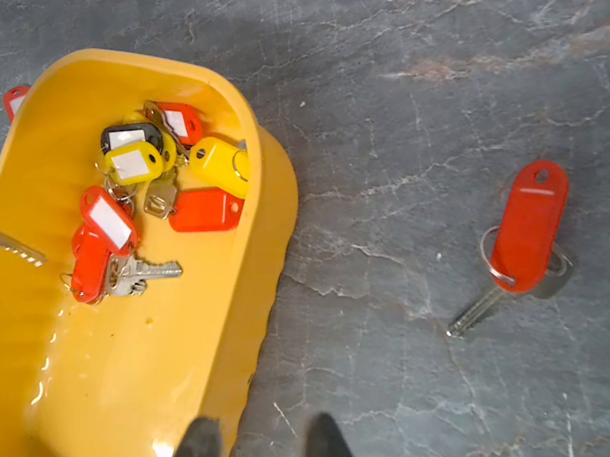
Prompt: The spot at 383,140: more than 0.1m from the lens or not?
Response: yep

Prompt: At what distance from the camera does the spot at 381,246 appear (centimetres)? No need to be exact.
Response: 23cm

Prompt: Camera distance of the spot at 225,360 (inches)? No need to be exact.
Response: 8in

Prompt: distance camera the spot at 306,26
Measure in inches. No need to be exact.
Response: 10in

